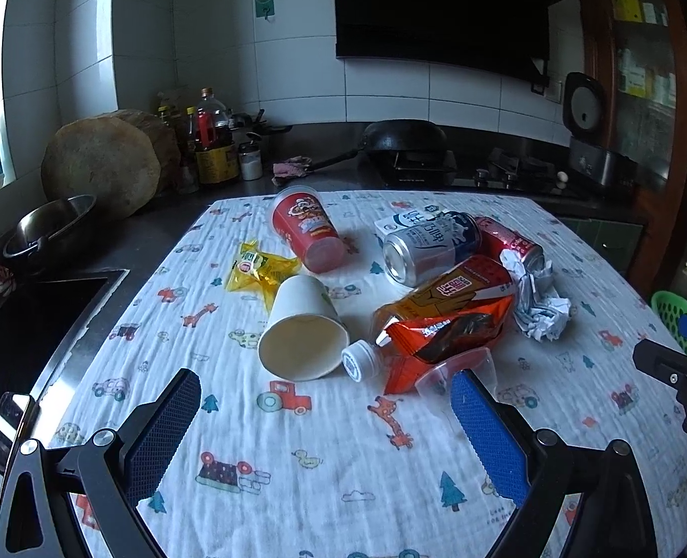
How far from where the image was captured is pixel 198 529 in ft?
0.458

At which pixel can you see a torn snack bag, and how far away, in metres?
[444,322], 0.192 metres

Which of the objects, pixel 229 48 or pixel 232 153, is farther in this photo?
pixel 229 48

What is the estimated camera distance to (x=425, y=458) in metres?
0.193

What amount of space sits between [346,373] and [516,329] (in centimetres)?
19.4

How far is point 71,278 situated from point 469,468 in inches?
26.62

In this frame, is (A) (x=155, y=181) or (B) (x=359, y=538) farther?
(A) (x=155, y=181)

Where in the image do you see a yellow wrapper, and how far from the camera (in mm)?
(256, 270), 320 mm

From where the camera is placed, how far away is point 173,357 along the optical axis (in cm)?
27.5

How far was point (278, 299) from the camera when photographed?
0.271 meters

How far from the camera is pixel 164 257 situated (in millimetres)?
470

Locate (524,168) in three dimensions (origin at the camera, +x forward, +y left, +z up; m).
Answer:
(0.893, -0.632, 0.385)

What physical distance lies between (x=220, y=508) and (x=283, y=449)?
68mm

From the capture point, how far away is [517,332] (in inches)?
11.62

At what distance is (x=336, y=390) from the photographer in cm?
24.9

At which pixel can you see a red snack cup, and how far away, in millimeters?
[308, 235], 373 millimeters

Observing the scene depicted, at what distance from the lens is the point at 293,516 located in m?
0.158

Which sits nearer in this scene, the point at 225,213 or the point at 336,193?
the point at 225,213

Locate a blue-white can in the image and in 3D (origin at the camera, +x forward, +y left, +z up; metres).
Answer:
[429,247], at (0.321, -0.091, 0.033)

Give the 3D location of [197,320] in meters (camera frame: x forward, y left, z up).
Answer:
(0.322, 0.166, -0.047)

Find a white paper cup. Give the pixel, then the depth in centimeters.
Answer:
(301, 335), 23.7 centimeters

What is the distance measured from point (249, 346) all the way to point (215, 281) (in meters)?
0.140

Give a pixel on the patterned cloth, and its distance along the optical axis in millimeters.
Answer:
[323, 463], 193 millimeters
